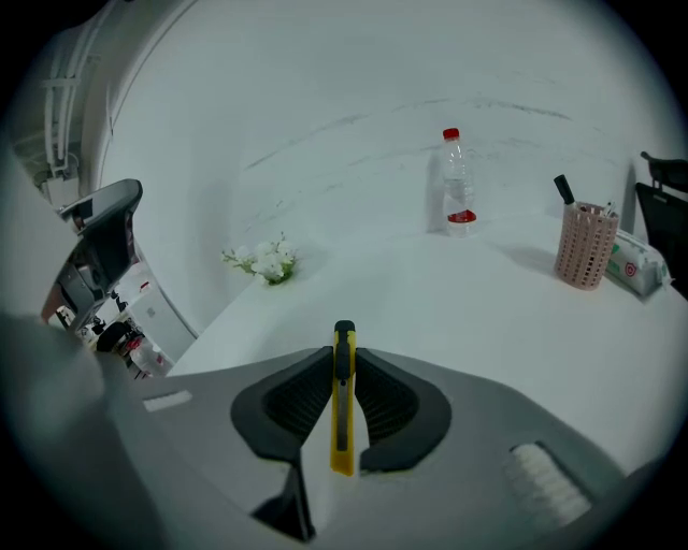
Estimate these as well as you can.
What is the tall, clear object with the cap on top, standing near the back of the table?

It is a plastic bottle.

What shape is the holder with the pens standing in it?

Roughly cylindrical

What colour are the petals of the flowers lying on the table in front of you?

White

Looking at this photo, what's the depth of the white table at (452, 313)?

16.9 cm

